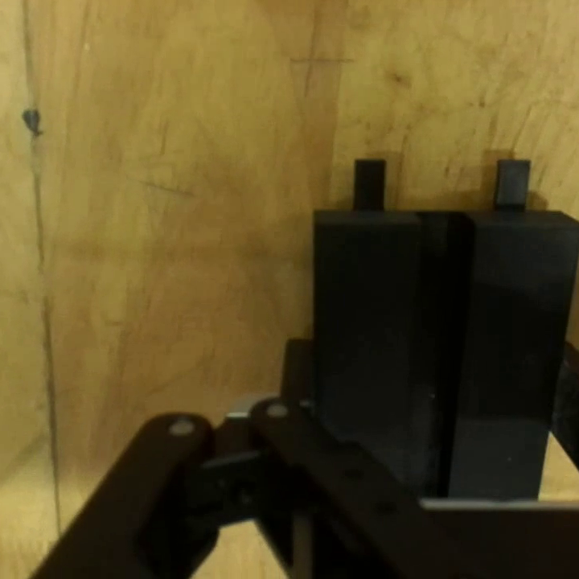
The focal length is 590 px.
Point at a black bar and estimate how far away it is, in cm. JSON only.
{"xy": [524, 242], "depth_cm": 13.8}
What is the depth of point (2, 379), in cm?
17.3
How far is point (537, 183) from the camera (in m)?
0.154
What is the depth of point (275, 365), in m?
0.172
